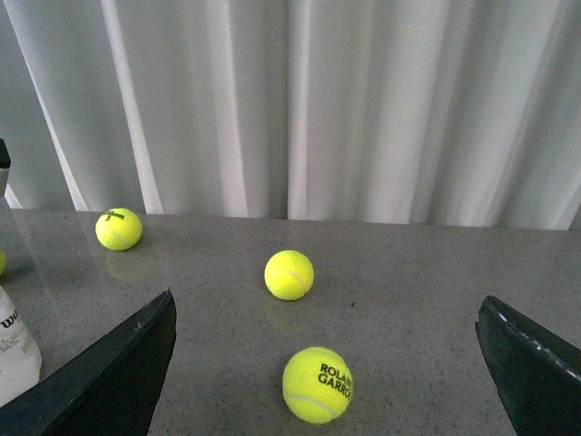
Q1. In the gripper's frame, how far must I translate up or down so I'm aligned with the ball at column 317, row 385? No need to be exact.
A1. Down 0.21 meters.

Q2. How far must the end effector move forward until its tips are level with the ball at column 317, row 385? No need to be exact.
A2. Approximately 0.13 meters.

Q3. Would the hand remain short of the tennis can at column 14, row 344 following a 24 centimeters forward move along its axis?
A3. No

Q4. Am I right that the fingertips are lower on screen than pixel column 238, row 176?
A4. Yes.

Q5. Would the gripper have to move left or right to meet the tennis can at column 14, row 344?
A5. Left!

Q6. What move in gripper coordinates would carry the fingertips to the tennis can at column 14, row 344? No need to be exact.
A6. Left 0.26 meters; down 0.19 meters; forward 0.15 meters.

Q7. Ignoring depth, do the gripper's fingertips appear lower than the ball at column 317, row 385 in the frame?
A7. No.

